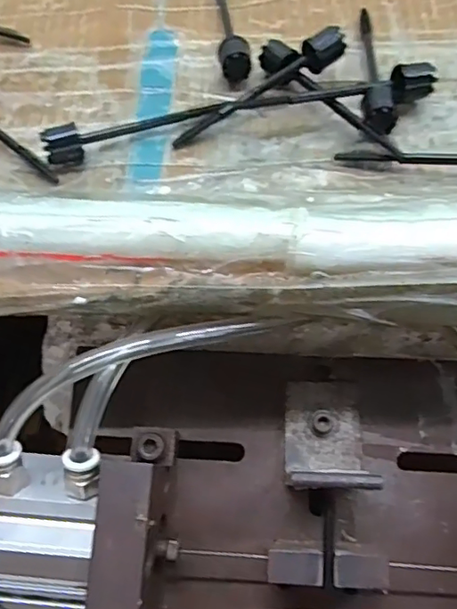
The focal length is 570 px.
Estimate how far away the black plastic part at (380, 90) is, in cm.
25.8
